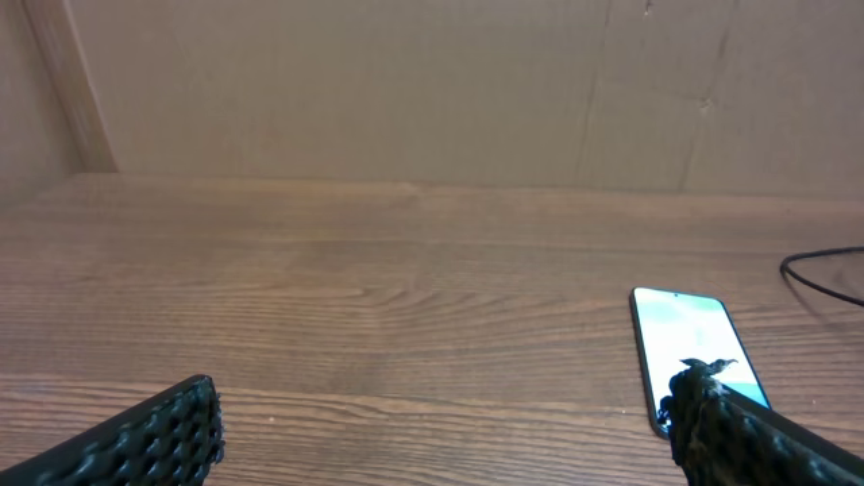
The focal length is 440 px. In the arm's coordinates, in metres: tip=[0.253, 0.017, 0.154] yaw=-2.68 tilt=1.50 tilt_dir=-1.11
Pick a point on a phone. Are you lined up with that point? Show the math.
Phone: pixel (682, 321)
Spot straight below the gripper: below the image
Offset right in the image: about 0.211 m
Offset up in the image: about 0.212 m
Image right, in the arm's axes = (cos(yaw), sin(yaw)) = (cos(-2.68), sin(-2.68)) = (-0.895, -0.445)
Image up, in the arm's axes = (-sin(yaw), cos(yaw)) = (0.445, -0.895)
Move = offset right * image right + offset up * image up = 0.211 * (-0.895, -0.445) + 0.212 * (0.445, -0.895) = (-0.095, -0.284) m
Target = tip + move = (0.253, 0.017) + (-0.095, -0.284) = (0.158, -0.267) m
Length of the move = sqrt((-0.095)^2 + (-0.284)^2) = 0.299 m
Lined up (within 0.02 m)? 0.299 >= 0.02, so no
